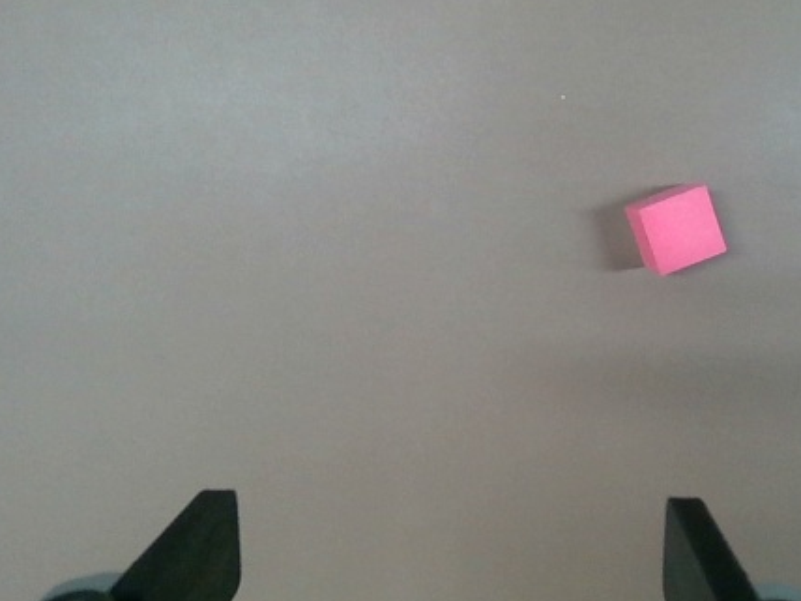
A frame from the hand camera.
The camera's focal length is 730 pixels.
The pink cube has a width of 0.07 meters.
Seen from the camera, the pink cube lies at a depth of 0.60 meters.
